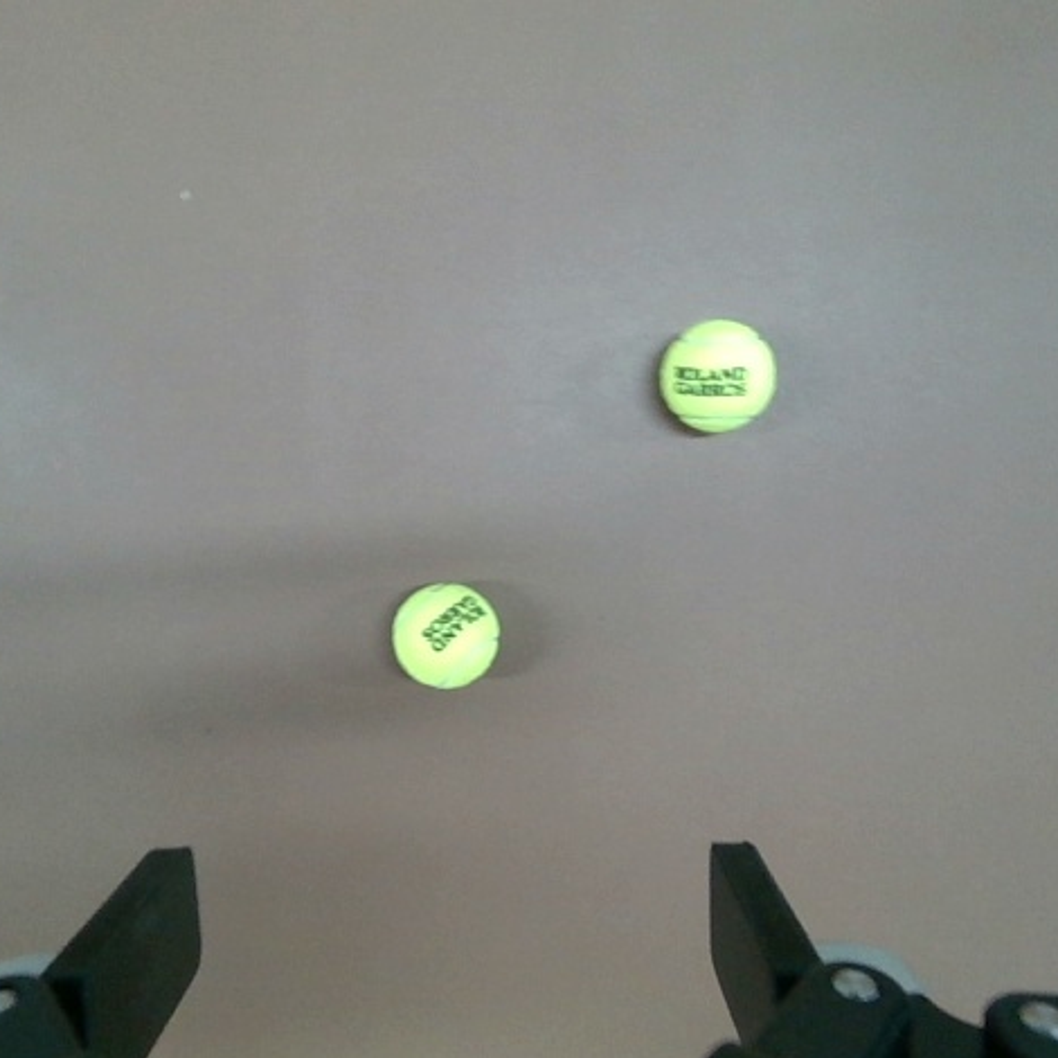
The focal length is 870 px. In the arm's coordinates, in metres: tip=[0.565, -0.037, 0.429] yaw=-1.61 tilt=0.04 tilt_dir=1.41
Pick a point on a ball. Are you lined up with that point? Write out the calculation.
Ball: pixel (719, 370)
Where the gripper would land: (516, 560)
Gap right in the image ≈ 0.123 m
Gap up in the image ≈ 0.121 m
Image right, in the arm's axes = (cos(yaw), sin(yaw)) = (cos(-1.61), sin(-1.61)) = (-0.039, -0.999)
Image up, in the arm's axes = (-sin(yaw), cos(yaw)) = (0.999, -0.039)
Move = gap right * image right + gap up * image up = 0.123 * (-0.039, -0.999) + 0.121 * (0.999, -0.039) = (0.116, -0.128) m
Goal = tip + move = (0.565, -0.037) + (0.116, -0.128) = (0.681, -0.165) m
Length of the move = sqrt(0.116^2 + (-0.128)^2) = 0.173 m
Lined up (within 0.02 m)? 0.173 >= 0.02, so no
